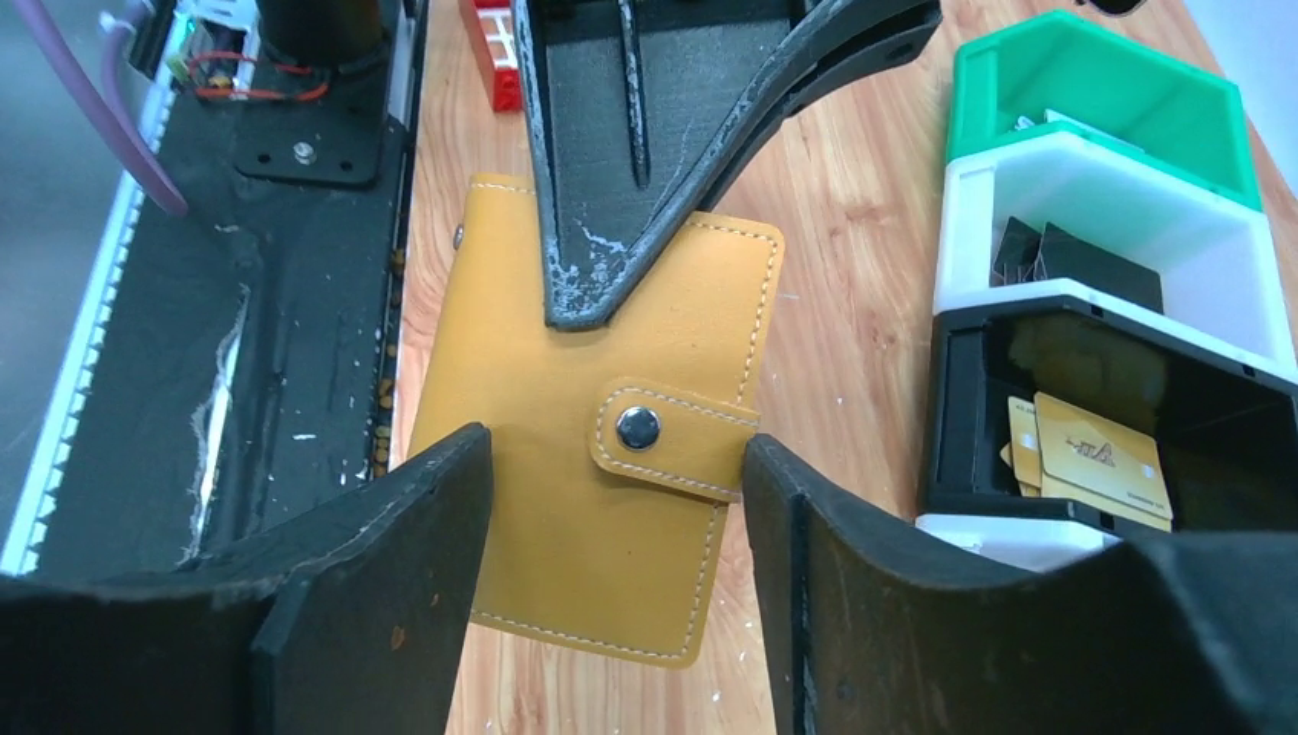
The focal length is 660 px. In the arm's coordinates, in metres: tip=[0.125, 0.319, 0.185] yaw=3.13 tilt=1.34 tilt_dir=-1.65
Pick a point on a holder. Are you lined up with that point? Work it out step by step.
Holder: pixel (590, 567)
Where the gripper would land if lowered straight down: (616, 443)
Gap right in the image ≈ -0.004 m
Gap up in the image ≈ -0.026 m
Image right, in the arm's axes = (cos(yaw), sin(yaw)) = (cos(3.13), sin(3.13)) = (-1.000, 0.012)
Image up, in the arm's axes = (-sin(yaw), cos(yaw)) = (-0.012, -1.000)
Move = gap right × image right + gap up × image up = -0.004 × (-1.000, 0.012) + (-0.026) × (-0.012, -1.000) = (0.004, 0.026) m
New position = tip + move = (0.125, 0.319) + (0.004, 0.026) = (0.129, 0.345) m
Length of the move = √(0.004² + 0.026²) = 0.026 m
Lined up (within 0.02 m)? 0.026 ≥ 0.02, so no
